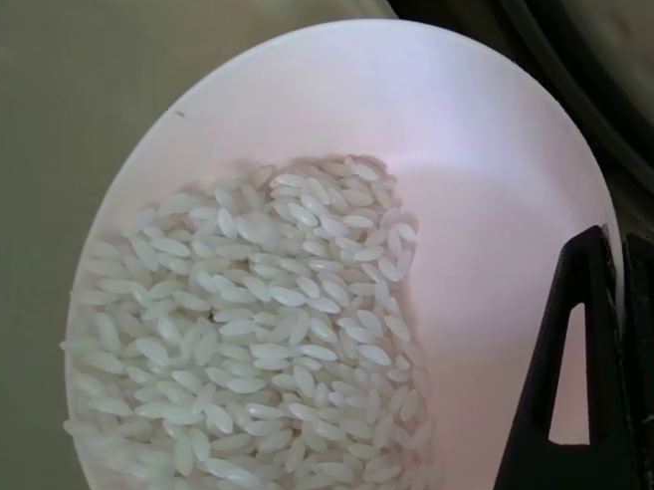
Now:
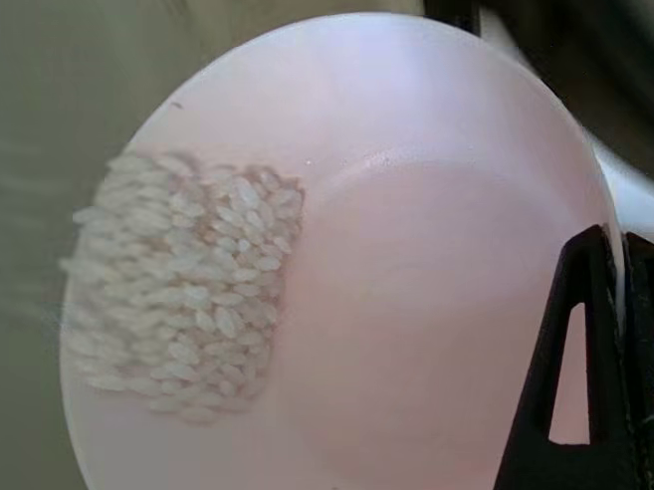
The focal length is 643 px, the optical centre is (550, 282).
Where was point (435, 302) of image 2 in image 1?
[478, 456]
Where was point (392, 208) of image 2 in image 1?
[434, 365]
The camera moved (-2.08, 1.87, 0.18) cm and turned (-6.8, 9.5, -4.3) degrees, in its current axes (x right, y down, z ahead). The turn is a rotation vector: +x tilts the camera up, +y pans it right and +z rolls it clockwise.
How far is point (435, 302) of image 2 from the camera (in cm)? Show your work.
Same point in image 1: (478, 456)
Lens distortion: small
Corrected for the turn = (478, 456) rotated by (6.8, -9.5, 4.3) degrees = (360, 371)
Disparity in x = 360 - 435 = -75 px
Pixels from centre = 360 - 550 = -190 px
Depth = (focal length * move right - pixels from centre * move ahead) / disparity = (643 * (-2.08) - (-190) * 0.18) / (-75) = (-1337.44 - (-34.2)) / (-75) = -1303.24 / (-75) = 17.4 cm
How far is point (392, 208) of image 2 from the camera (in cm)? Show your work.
Same point in image 1: (434, 365)
Lens distortion: small
Corrected for the turn = (434, 365) rotated by (6.8, -9.5, 4.3) degrees = (317, 277)
Disparity in x = 317 - 392 = -75 px
Pixels from centre = 317 - 550 = -233 px
Depth = (focal length * move right - pixels from centre * move ahead) / disparity = (643 * (-2.08) - (-233) * 0.18) / (-75) = (-1337.44 - (-41.94)) / (-75) = -1295.5 / (-75) = 17.3 cm
